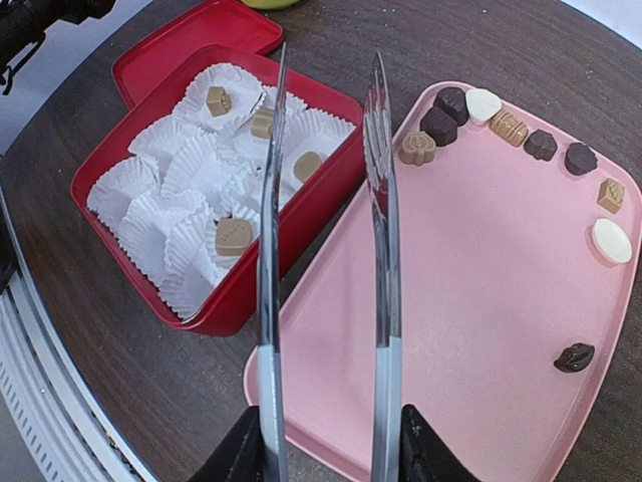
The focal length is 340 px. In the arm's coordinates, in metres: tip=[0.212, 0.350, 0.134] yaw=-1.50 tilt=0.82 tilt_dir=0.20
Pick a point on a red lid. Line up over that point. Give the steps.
Red lid: pixel (224, 22)
Where the gripper would land: (357, 395)
Gap right in the image ≈ -0.143 m
Gap up in the image ≈ 0.408 m
Image right, in the arm's axes = (cos(yaw), sin(yaw)) = (cos(-1.50), sin(-1.50)) = (0.071, -0.997)
Image up, in the arm's axes = (-sin(yaw), cos(yaw)) = (0.997, 0.071)
Move = gap right × image right + gap up × image up = -0.143 × (0.071, -0.997) + 0.408 × (0.997, 0.071) = (0.397, 0.172) m
New position = tip + move = (0.212, 0.350) + (0.397, 0.172) = (0.609, 0.522) m
Length of the move = √(0.397² + 0.172²) = 0.433 m
Lined up to begin with (within 0.02 m)? 0.433 ≥ 0.02, so no
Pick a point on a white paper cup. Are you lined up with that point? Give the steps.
White paper cup: pixel (132, 176)
Where the gripper would land: (357, 395)
Gap right in the image ≈ -0.190 m
Gap up in the image ≈ 0.173 m
Image right, in the arm's axes = (cos(yaw), sin(yaw)) = (cos(-1.50), sin(-1.50)) = (0.071, -0.997)
Image up, in the arm's axes = (-sin(yaw), cos(yaw)) = (0.997, 0.071)
Move = gap right × image right + gap up × image up = -0.190 × (0.071, -0.997) + 0.173 × (0.997, 0.071) = (0.159, 0.202) m
New position = tip + move = (0.212, 0.350) + (0.159, 0.202) = (0.371, 0.552) m
Length of the move = √(0.159² + 0.202²) = 0.257 m
Lined up (within 0.02 m)? 0.257 ≥ 0.02, so no
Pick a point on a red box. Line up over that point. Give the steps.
Red box: pixel (311, 210)
Where the gripper would land: (357, 395)
Gap right in the image ≈ -0.022 m
Gap up in the image ≈ 0.113 m
Image right, in the arm's axes = (cos(yaw), sin(yaw)) = (cos(-1.50), sin(-1.50)) = (0.071, -0.997)
Image up, in the arm's axes = (-sin(yaw), cos(yaw)) = (0.997, 0.071)
Move = gap right × image right + gap up × image up = -0.022 × (0.071, -0.997) + 0.113 × (0.997, 0.071) = (0.111, 0.030) m
New position = tip + move = (0.212, 0.350) + (0.111, 0.030) = (0.323, 0.380) m
Length of the move = √(0.111² + 0.030²) = 0.115 m
Lined up to begin with (within 0.02 m)? 0.115 ≥ 0.02, so no
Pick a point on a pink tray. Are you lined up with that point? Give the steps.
Pink tray: pixel (509, 285)
Where the gripper would land: (357, 395)
Gap right in the image ≈ 0.108 m
Gap up in the image ≈ 0.065 m
Image right, in the arm's axes = (cos(yaw), sin(yaw)) = (cos(-1.50), sin(-1.50)) = (0.071, -0.997)
Image up, in the arm's axes = (-sin(yaw), cos(yaw)) = (0.997, 0.071)
Move = gap right × image right + gap up × image up = 0.108 × (0.071, -0.997) + 0.065 × (0.997, 0.071) = (0.072, -0.103) m
New position = tip + move = (0.212, 0.350) + (0.072, -0.103) = (0.284, 0.247) m
Length of the move = √(0.072² + (-0.103)²) = 0.126 m
Lined up (within 0.02 m)? 0.126 ≥ 0.02, so no
